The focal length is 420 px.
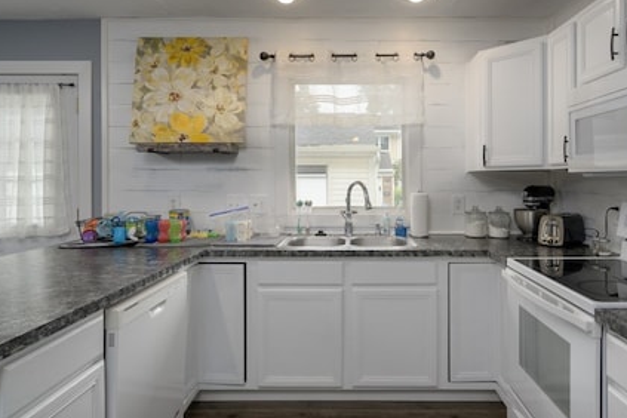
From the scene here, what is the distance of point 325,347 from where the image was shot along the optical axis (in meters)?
2.41

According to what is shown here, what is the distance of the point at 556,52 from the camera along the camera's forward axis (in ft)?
6.82

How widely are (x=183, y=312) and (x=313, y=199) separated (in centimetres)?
121

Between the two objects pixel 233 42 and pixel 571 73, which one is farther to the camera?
pixel 233 42

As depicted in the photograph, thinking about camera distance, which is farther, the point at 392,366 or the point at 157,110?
the point at 157,110

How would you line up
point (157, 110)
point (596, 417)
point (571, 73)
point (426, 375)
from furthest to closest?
1. point (157, 110)
2. point (426, 375)
3. point (571, 73)
4. point (596, 417)

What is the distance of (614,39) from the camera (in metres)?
1.54

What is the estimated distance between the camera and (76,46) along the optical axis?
10.2ft

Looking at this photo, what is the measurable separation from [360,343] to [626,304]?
4.75 feet

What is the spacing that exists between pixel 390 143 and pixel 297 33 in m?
1.02

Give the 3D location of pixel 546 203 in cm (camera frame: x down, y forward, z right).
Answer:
(-4, 264, 157)

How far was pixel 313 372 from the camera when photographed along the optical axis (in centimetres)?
243

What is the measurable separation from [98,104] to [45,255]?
1.32 m

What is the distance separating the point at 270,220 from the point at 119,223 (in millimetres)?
935

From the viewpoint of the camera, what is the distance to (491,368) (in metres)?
2.34

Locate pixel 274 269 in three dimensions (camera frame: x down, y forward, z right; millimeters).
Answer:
(336, 2430, -206)

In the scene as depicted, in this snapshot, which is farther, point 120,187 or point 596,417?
point 120,187

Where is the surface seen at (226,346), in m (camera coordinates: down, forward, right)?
(0.78, 2.50, -0.48)

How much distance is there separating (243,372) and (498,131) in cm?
210

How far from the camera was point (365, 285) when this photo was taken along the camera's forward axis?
7.81 ft

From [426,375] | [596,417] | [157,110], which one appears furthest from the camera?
[157,110]

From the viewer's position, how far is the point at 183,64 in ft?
9.36

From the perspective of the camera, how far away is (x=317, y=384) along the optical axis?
2.43 metres
